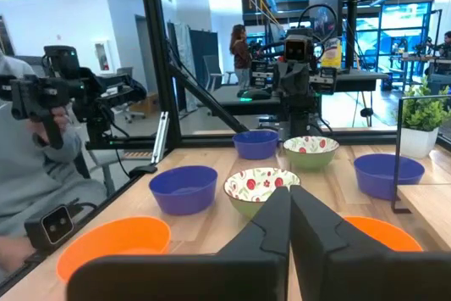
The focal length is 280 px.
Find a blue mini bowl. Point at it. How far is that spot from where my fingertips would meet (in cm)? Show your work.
Where the fingertips would meet: pixel (290, 197), depth ≈ 10.9 cm
Blue mini bowl: pixel (247, 143), depth ≈ 66.4 cm
Forward = object depth − fingertip depth = 66.4 − 10.9 = 55.5 cm
Right of the fingertips ≈ -4.9 cm
Down from the fingertips ≈ -3.6 cm
Distance = √(forward² + right² + down²) = √(55.5² + (-4.9)² + (-3.6)²) = 55.8 cm
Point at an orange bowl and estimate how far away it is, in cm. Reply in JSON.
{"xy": [133, 236], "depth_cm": 36.1}
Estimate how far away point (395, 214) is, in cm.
42.6
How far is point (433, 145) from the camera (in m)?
0.626
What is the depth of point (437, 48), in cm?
369.4
